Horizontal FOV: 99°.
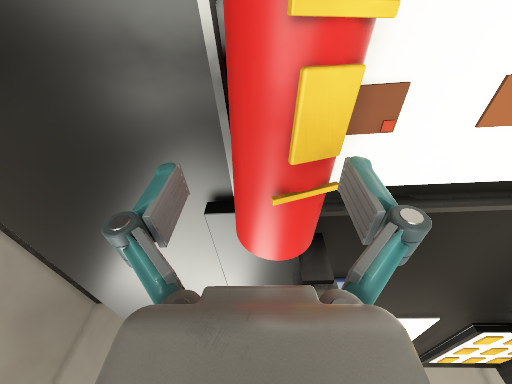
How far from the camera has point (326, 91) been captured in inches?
4.75

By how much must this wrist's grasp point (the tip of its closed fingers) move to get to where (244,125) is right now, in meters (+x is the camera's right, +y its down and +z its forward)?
(-0.011, -0.035, 0.013)

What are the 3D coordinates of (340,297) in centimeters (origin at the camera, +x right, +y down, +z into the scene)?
(2.6, 3.2, 6.6)

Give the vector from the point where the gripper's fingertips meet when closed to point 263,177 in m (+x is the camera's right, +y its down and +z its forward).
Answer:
(0.002, -0.001, 0.028)

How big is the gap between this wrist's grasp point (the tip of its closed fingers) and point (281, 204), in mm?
49

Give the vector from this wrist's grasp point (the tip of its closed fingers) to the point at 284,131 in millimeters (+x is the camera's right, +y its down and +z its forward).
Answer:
(14, -28, 1)

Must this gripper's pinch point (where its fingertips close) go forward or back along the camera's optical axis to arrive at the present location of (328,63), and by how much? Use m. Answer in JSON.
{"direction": "back", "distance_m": 0.021}

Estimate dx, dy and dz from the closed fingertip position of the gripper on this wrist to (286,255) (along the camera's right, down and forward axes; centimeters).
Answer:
(2.8, 7.5, 8.7)

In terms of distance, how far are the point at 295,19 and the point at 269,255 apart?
189 millimetres

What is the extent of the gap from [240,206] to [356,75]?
135 millimetres

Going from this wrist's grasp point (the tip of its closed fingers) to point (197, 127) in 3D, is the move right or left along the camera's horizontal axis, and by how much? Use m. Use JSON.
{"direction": "left", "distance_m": 0.070}

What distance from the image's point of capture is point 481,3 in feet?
0.53

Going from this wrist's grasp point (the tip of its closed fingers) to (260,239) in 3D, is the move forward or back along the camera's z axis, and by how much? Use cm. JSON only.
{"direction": "forward", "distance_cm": 7.5}

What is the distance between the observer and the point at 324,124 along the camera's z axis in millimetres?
134

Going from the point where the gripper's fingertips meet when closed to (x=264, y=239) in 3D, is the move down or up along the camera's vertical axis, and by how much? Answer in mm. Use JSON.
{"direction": "down", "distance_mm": 56}

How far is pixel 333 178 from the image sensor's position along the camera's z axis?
27.0cm

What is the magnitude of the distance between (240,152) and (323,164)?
63 mm

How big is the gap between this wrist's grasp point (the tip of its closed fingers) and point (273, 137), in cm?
2.7

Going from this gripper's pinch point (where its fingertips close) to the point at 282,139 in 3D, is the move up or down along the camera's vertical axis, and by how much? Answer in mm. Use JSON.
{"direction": "up", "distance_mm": 24}

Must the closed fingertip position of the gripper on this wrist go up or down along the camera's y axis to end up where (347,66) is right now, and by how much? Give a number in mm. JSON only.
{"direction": "up", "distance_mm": 57}
